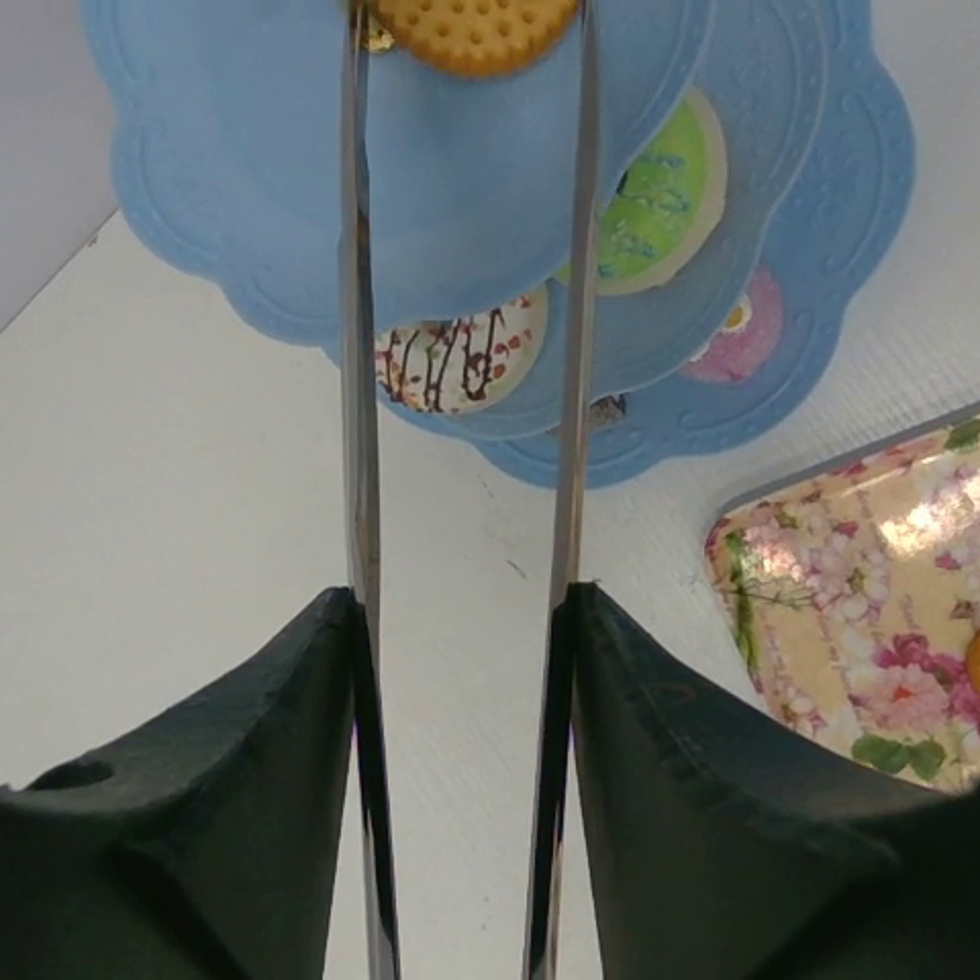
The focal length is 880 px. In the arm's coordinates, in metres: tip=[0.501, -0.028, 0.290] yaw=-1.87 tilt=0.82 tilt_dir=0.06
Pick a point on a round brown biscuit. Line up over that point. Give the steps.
Round brown biscuit: pixel (478, 50)
Spot straight below the gripper: (680, 469)
Offset right in the image ≈ -0.015 m
Offset up in the image ≈ 0.106 m
Image right, in the arm's axes = (cos(yaw), sin(yaw)) = (cos(-1.87), sin(-1.87)) = (-0.295, -0.956)
Image up, in the arm's axes = (-sin(yaw), cos(yaw)) = (0.956, -0.295)
Move = offset right × image right + offset up × image up = -0.015 × (-0.295, -0.956) + 0.106 × (0.956, -0.295) = (0.106, -0.017) m
New position = tip + move = (0.501, -0.028) + (0.106, -0.017) = (0.607, -0.045) m
Distance to move = √(0.106² + (-0.017)²) = 0.107 m
Lined up already (within 0.02 m)? 0.107 ≥ 0.02, so no
